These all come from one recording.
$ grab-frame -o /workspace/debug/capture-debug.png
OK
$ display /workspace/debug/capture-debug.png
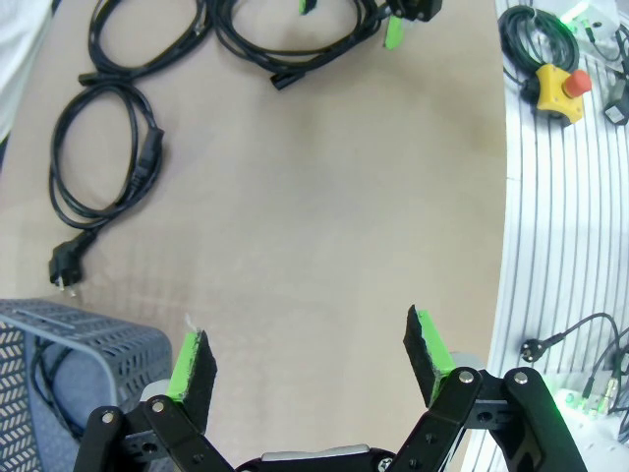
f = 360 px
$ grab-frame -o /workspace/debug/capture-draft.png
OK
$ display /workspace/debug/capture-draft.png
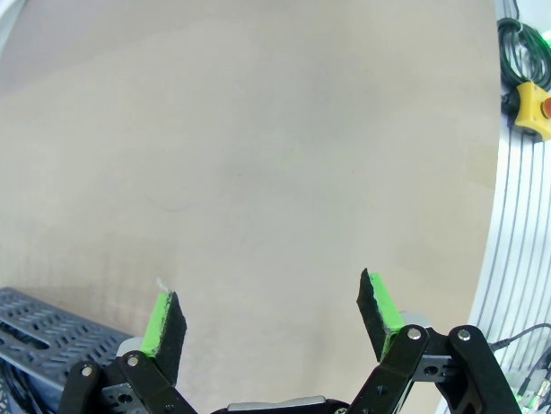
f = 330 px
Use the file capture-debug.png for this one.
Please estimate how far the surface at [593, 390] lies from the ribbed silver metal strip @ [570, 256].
226 mm.
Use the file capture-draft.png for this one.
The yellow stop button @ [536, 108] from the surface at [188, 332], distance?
575 mm.
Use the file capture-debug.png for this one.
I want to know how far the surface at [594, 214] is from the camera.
475 mm.
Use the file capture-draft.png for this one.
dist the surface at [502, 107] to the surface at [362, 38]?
329 mm.
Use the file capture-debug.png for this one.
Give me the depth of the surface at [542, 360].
453 mm.
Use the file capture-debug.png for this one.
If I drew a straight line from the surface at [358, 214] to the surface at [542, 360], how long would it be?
396 mm.
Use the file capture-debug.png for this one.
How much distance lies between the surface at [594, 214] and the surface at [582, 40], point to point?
341 mm.
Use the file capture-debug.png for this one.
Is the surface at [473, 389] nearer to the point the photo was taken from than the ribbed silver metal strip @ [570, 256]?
Yes.
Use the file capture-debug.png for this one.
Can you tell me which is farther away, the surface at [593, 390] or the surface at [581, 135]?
The surface at [581, 135].
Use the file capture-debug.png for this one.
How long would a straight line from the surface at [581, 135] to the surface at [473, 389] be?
621 mm.
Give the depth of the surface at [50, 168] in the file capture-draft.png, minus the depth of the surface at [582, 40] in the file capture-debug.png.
-189 mm.
